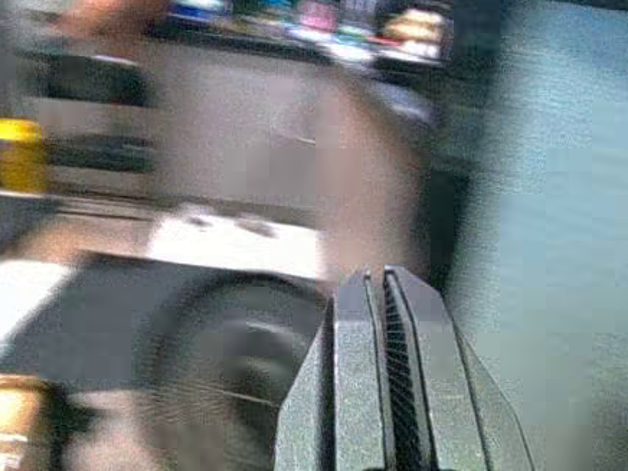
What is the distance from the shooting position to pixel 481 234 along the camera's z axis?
45.2 centimetres

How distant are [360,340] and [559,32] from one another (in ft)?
1.27

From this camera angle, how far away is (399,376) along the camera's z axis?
3.17 inches

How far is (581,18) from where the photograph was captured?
15.46 inches

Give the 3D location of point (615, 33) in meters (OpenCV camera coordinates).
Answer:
(0.206, -0.138, 0.392)

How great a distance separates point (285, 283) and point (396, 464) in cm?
53.6

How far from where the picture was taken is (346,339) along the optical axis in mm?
82

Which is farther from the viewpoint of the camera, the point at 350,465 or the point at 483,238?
the point at 483,238

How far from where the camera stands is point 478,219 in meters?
0.46

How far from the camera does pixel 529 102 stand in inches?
16.39

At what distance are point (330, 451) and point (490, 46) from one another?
0.42 meters

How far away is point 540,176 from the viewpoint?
42.5cm

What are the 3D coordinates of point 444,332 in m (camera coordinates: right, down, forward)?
(0.018, 0.014, 0.083)

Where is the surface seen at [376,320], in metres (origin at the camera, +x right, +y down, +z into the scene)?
(0.009, 0.013, 0.087)

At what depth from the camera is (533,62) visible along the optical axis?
408 millimetres

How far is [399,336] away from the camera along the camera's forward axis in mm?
85

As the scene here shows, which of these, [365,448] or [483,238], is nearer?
[365,448]

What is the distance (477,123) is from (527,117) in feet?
0.15
